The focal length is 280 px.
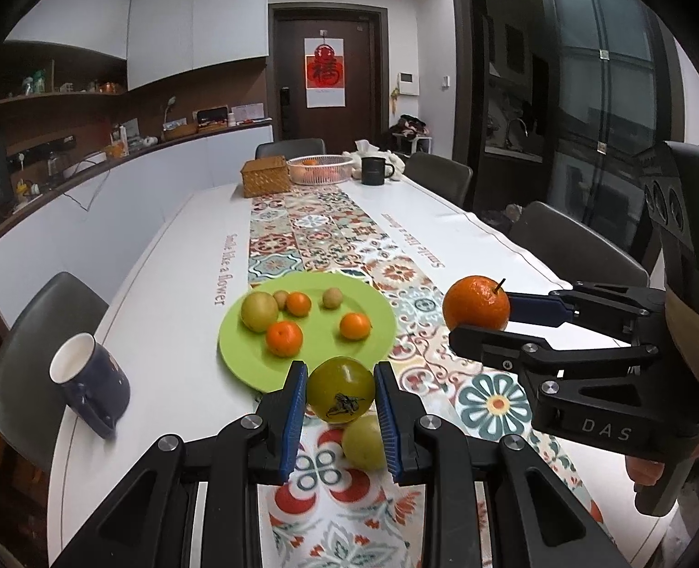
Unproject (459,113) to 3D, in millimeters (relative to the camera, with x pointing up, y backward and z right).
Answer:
(1185, -1590, 768)

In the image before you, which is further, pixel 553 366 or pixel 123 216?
pixel 123 216

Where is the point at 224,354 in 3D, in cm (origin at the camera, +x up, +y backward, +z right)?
(-7.8, -28.7, -14.0)

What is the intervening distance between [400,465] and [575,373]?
0.254ft

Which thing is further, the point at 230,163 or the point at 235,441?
the point at 230,163

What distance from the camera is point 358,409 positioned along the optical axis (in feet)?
0.35

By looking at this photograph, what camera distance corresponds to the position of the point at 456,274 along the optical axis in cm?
46.2

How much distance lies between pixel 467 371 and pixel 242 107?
85.39 inches

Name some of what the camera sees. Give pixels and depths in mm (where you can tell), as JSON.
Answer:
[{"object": "green tomato", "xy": [341, 390], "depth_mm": 105}, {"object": "mug", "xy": [91, 383]}, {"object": "plate", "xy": [380, 328], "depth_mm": 330}]

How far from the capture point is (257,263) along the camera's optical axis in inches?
19.47

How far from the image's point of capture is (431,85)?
176.9cm

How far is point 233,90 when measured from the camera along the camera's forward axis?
1598mm

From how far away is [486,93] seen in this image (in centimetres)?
148.1

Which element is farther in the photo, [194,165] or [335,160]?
[194,165]

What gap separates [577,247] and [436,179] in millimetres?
564

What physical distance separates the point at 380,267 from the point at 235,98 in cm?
198.8

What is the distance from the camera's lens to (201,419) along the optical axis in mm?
237

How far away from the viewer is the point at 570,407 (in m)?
0.07
